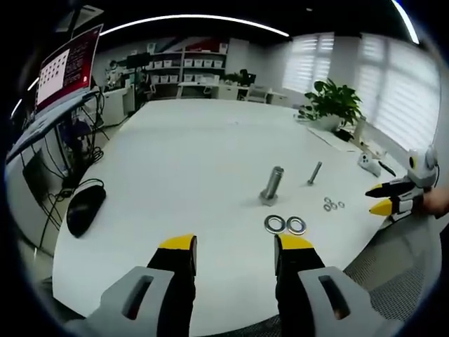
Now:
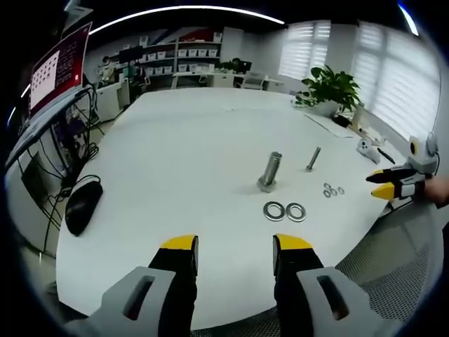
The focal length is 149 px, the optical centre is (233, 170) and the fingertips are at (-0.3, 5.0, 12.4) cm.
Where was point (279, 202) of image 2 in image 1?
[280, 216]
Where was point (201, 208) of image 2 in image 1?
[203, 218]
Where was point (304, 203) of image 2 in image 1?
[304, 217]
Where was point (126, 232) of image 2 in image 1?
[127, 237]
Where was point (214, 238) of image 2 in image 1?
[214, 248]
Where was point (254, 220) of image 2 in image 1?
[254, 233]
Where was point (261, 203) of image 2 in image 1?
[262, 216]
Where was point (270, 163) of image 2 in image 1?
[272, 177]
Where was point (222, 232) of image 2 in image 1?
[223, 243]
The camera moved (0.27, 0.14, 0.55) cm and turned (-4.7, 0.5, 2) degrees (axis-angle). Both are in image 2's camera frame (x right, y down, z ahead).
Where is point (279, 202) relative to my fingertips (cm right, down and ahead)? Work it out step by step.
Match in image 1: (280, 216)
Lens distortion: small
Corrected for the turn = (280, 216) rotated by (4.7, -0.5, -2) degrees = (279, 201)
Parallax in y = 201 − 202 = -1 px, too small to triangulate
Depth ≈ 23.3 cm
Right of the camera ≈ 7.7 cm
Down from the camera ≈ 5.4 cm
From the fingertips = (right, down, depth) − fingertips = (7.7, 5.4, 23.3) − (-0.3, 5.0, 12.4) = (8.0, 0.4, 10.9) cm
Between the fingers? no
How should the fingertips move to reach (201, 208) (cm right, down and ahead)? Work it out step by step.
Match in image 1: (203, 218)
Lens distortion: small
Corrected for the turn = (203, 218) rotated by (4.7, -0.5, -2) degrees = (204, 206)
Parallax in x = 204 − 201 = 3 px, too small to triangulate
Depth ≈ 21.1 cm
Right of the camera ≈ -4.7 cm
Down from the camera ≈ 5.6 cm
From the fingertips = (right, down, depth) − fingertips = (-4.7, 5.6, 21.1) − (-0.3, 5.0, 12.4) = (-4.4, 0.6, 8.7) cm
Between the fingers? no
